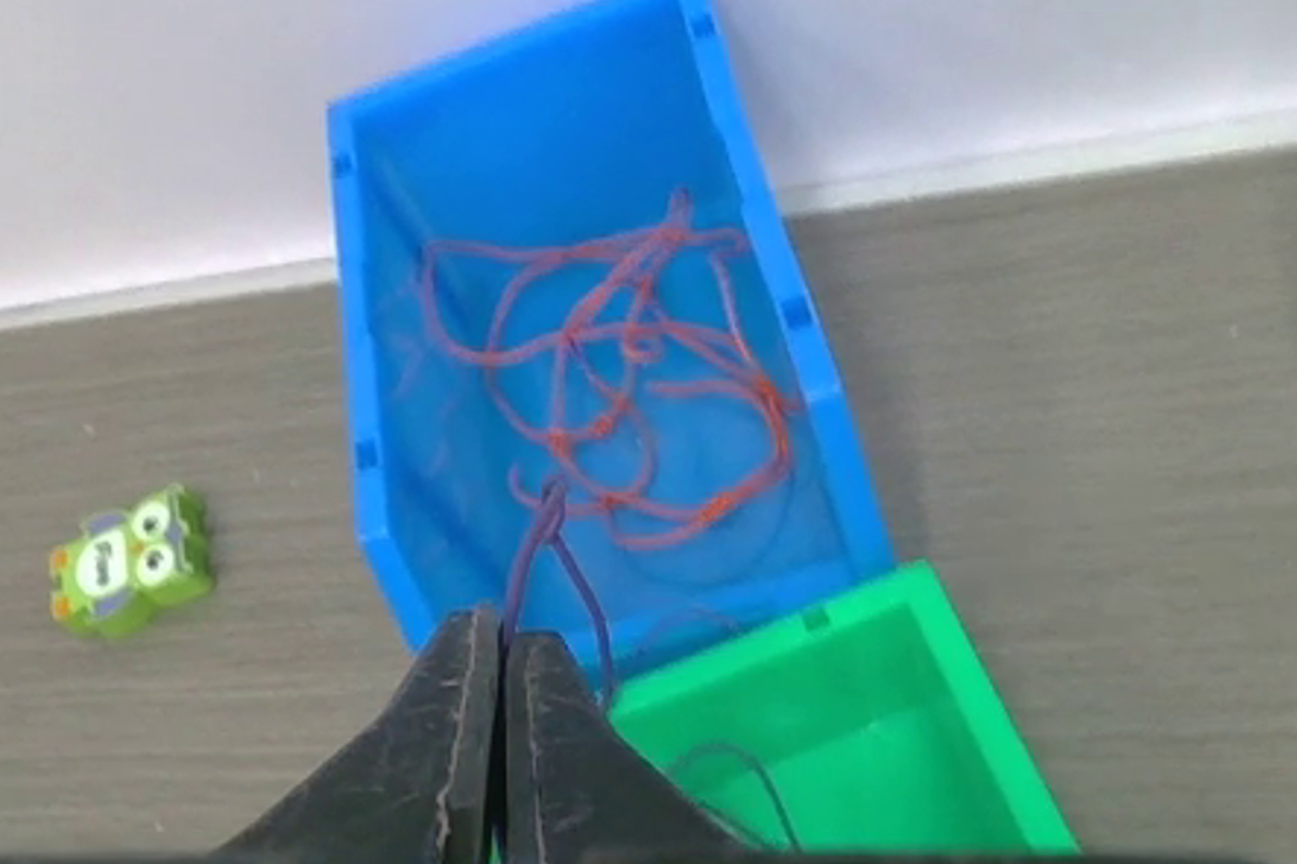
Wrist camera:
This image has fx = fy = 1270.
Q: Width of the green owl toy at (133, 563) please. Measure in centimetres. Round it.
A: 7 cm
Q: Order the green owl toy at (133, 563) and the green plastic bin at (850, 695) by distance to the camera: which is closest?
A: The green plastic bin
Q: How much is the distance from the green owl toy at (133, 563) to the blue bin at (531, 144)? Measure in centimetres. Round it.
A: 24 cm
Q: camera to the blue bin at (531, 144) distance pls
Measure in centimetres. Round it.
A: 51 cm
